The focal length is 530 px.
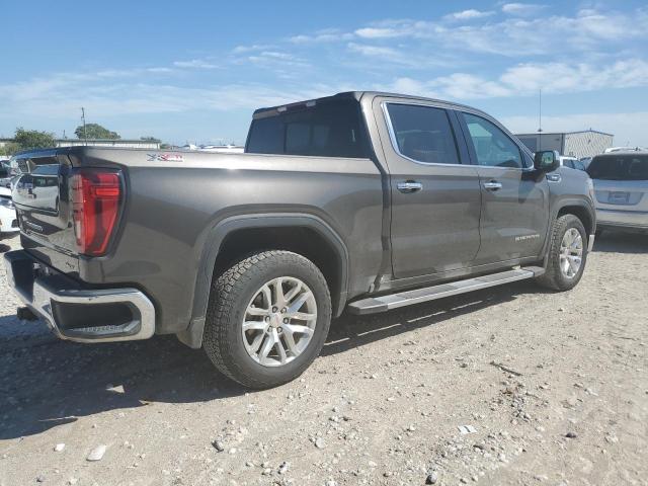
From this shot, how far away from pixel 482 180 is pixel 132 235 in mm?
3021

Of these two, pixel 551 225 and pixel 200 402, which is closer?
pixel 200 402

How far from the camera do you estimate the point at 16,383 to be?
3.50m

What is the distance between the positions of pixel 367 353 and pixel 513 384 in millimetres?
1069

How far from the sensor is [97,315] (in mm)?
2789

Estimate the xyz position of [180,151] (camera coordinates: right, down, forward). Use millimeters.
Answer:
(-798, -510, 2945)

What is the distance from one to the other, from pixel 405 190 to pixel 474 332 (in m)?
1.46

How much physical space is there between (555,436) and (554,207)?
10.5 ft

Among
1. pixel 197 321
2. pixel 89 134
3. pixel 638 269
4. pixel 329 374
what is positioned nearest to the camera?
pixel 197 321

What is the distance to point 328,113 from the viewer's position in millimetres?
4145

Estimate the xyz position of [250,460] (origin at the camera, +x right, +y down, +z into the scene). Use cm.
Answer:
(-37, 108, 264)

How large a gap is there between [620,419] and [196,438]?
2.36m

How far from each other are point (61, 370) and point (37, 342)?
25.2 inches

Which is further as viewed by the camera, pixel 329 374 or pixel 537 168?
pixel 537 168

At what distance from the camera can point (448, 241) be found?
14.1ft

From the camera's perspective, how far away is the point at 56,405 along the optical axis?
3217 mm

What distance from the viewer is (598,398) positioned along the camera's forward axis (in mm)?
3256

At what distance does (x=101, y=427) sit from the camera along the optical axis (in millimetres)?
2963

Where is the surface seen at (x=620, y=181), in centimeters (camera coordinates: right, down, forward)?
(508, -105, 907)

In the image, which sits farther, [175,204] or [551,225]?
[551,225]

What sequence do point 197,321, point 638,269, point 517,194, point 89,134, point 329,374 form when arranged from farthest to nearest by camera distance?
point 89,134 > point 638,269 > point 517,194 > point 329,374 > point 197,321

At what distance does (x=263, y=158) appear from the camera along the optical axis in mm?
3217

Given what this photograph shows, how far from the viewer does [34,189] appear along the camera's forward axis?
10.6 feet
